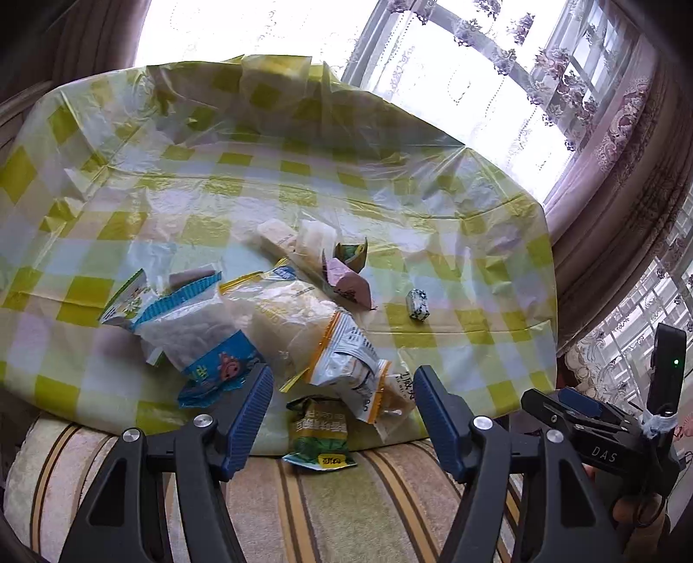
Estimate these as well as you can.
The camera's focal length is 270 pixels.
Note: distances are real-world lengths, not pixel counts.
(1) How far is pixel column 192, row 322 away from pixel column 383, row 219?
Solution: 13.4 in.
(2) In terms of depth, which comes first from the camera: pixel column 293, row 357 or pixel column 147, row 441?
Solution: Pixel column 147, row 441.
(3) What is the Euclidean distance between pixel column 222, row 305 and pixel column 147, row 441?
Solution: 4.6 in.
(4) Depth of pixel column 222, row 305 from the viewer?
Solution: 6.6 in.
